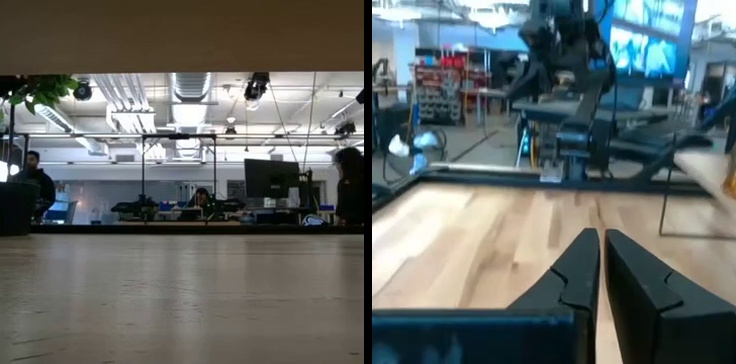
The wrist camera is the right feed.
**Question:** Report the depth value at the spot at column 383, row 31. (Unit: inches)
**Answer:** Roughly 131.8 in.

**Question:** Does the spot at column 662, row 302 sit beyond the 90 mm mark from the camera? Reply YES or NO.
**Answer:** NO.

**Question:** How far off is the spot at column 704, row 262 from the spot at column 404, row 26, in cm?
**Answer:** Roughly 377.8 cm.

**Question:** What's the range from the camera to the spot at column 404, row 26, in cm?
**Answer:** Roughly 333.9 cm.

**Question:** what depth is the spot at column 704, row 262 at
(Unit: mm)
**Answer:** Roughly 368 mm.

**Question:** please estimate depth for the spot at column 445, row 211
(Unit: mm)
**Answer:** Roughly 462 mm.

